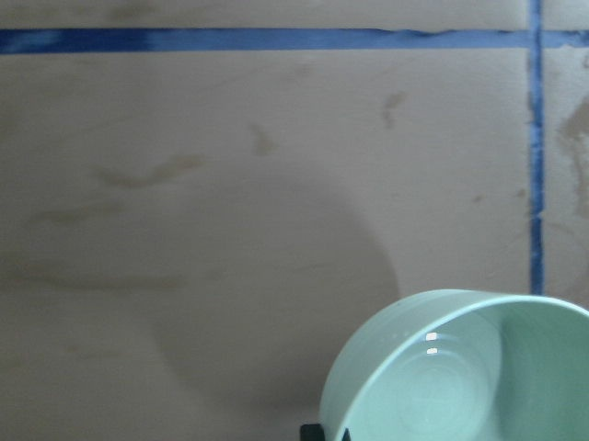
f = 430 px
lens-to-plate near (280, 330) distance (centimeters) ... no plate in view
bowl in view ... yes
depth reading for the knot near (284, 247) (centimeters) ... not in view
